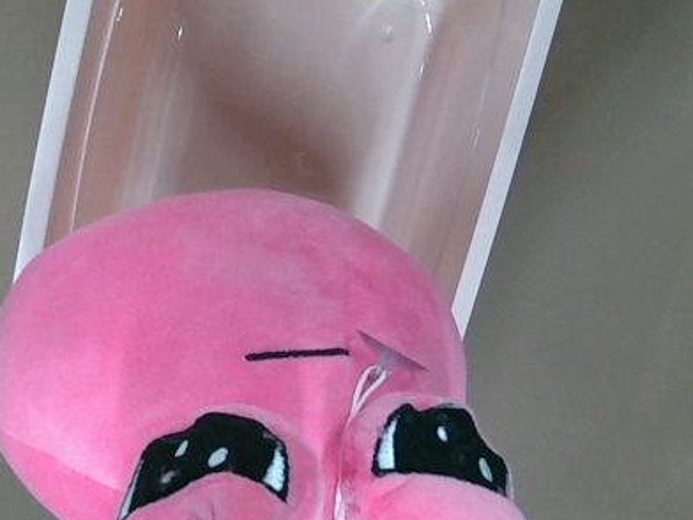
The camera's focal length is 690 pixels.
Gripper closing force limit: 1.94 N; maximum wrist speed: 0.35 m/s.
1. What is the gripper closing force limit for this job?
1.94 N.
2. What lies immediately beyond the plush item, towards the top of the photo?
A white-rimmed, tray-like container.
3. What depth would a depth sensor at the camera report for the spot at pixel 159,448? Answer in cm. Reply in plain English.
Estimated at 16.1 centimeters.
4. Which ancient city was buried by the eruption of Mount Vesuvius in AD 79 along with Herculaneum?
Pompeii.
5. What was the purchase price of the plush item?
The photo cannot tell.
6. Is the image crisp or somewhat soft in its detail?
Somewhat soft.
